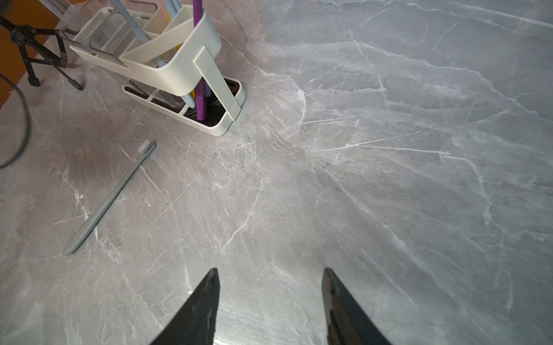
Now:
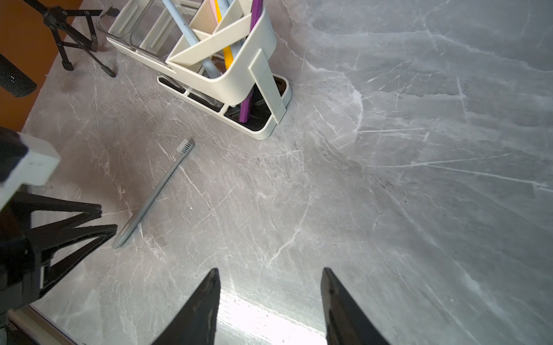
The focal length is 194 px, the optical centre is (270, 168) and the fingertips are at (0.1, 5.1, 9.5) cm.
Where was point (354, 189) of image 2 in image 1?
[300, 171]
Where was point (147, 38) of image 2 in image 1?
[107, 44]
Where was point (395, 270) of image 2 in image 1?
[336, 240]
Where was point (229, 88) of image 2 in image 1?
[176, 78]
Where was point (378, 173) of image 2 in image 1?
[319, 156]
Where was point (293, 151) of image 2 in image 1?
[247, 143]
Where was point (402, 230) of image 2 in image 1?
[340, 203]
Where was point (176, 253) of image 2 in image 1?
[131, 252]
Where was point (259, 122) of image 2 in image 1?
[217, 120]
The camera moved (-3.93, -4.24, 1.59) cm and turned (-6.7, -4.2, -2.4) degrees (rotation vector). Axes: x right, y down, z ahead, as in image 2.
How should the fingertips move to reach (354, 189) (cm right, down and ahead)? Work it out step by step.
Match in image 1: (300, 171)
Lens distortion: small
Corrected for the turn = (300, 171) rotated by (6.7, 4.2, 2.4) degrees = (315, 150)
Shift in x = 315 - 354 = -39 px
Pixels from centre = 315 - 270 = 45 px
Depth = (focal length * move right - pixels from centre * move ahead) / shift = (194 * (-3.93) - 45 * 1.59) / (-39) = (-762.42 - 71.55) / (-39) = -833.97 / (-39) = 21.4 cm
Right of the camera = (x - centre x) * depth / focal length = (354 - 270) * 21.4 / 194 = 9.3 cm
Down from the camera = (y - centre y) * depth / focal length = (189 - 168) * 21.4 / 194 = 2.3 cm
From the fingertips = (right, down, depth) - fingertips = (9.3, 2.3, 21.4) - (0.1, 5.1, 9.5) = (9.2, -2.8, 11.9) cm
Between the fingers? no
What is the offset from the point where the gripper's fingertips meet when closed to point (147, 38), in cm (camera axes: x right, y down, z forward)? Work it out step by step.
Match in image 1: (107, 44)
Lens distortion: small
Corrected for the turn = (107, 44) rotated by (6.7, 4.2, 2.4) degrees = (123, 11)
Shift in y = 11 - 38 = -27 px
Pixels from centre = 11 - 168 = -157 px
Depth = (focal length * move down - pixels from centre * move ahead) / shift = (194 * (-4.24) - (-157) * 1.59) / (-27) = (-822.56 - (-249.63)) / (-27) = -572.93 / (-27) = 21.2 cm
Right of the camera: about -13.4 cm
Down from the camera: about -13.3 cm
From the fingertips = (right, down, depth) - fingertips = (-13.4, -13.3, 21.2) - (0.1, 5.1, 9.5) = (-13.5, -18.4, 11.7) cm
Between the fingers? no
